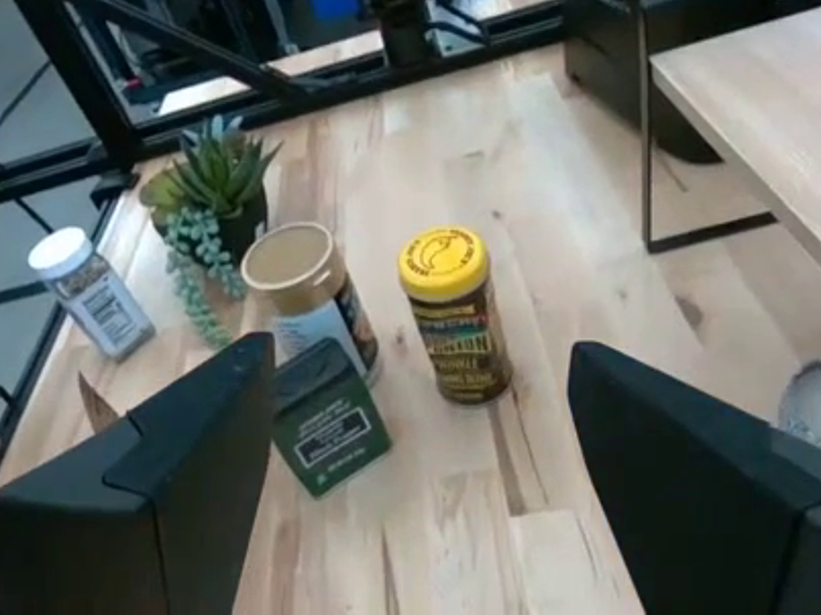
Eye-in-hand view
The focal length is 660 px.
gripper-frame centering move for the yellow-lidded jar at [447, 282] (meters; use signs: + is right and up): (0.031, -0.078)
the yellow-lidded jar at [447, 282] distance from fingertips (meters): 0.234
